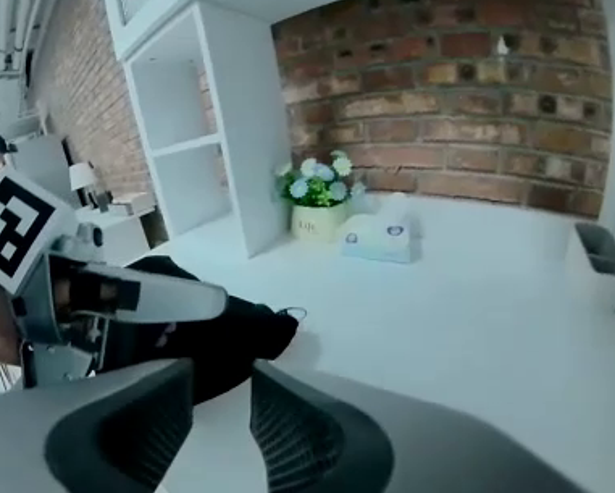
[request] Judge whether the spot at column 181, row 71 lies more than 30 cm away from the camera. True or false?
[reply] True.
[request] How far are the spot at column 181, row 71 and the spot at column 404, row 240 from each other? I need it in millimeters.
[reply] 690 mm.
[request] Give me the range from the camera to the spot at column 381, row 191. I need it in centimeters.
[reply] 62.6 cm.
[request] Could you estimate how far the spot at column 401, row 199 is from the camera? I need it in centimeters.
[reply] 47.5 cm.
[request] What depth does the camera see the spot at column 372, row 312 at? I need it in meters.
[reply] 0.357 m.
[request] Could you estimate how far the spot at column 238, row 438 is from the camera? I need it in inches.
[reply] 8.2 in.
